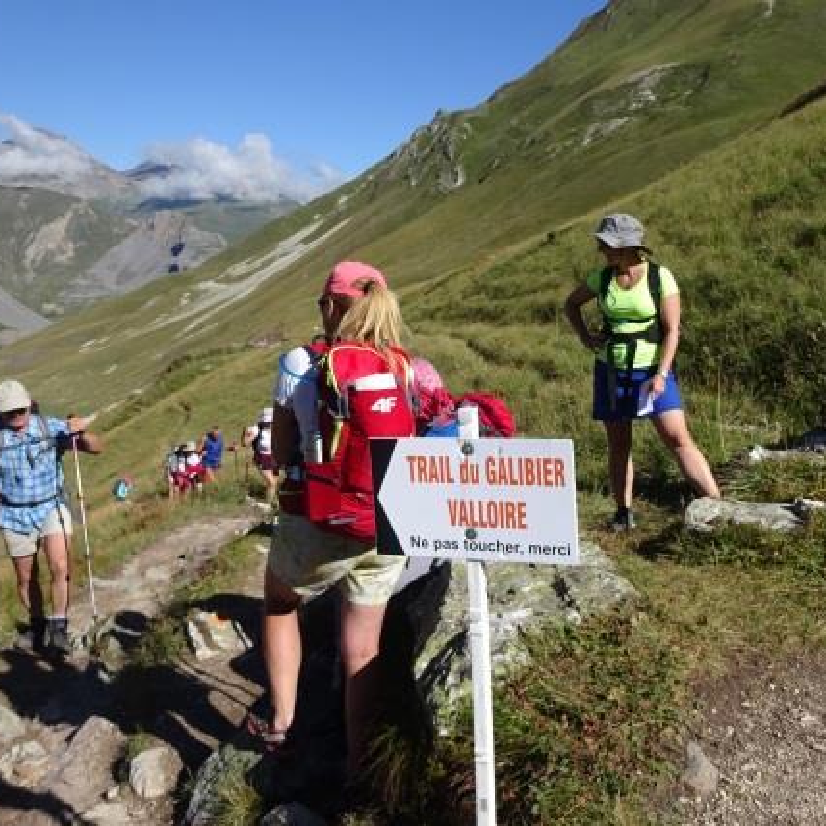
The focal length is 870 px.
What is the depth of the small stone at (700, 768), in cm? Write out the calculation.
Edge pixels: (696, 741), (696, 796)
Physical size: about 24.8 cm
Size in the image = 796 - 741 = 55 px
Depth = focal length * physical size / size in the image = 870 * 24.8 / 55 = 392.3 cm
